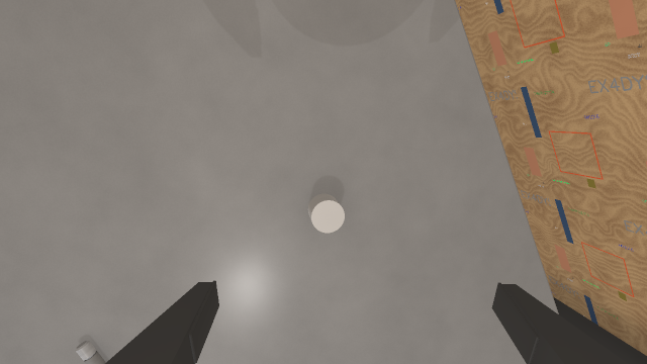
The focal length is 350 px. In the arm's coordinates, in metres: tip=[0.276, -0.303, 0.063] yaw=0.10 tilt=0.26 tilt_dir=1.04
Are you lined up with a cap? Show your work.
Cap: at (326, 213)
Going straight down, the gripper lands at: (308, 196)
Gap right in the image ≈ 0.009 m
Gap up in the image ≈ -0.006 m
Image right, in the arm's axes = (cos(yaw), sin(yaw)) = (cos(0.10), sin(0.10)) = (0.995, 0.100)
Image up, in the arm's axes = (-sin(yaw), cos(yaw)) = (-0.100, 0.995)
Move = gap right × image right + gap up × image up = 0.009 × (0.995, 0.100) + (-0.006) × (-0.100, 0.995) = (0.010, -0.005) m
New position = tip + move = (0.276, -0.303) + (0.010, -0.005) = (0.286, -0.308) m
Length of the move = √(0.010² + (-0.005)²) = 0.011 m
Lined up (within 0.02 m)? 0.011 < 0.02, so yes
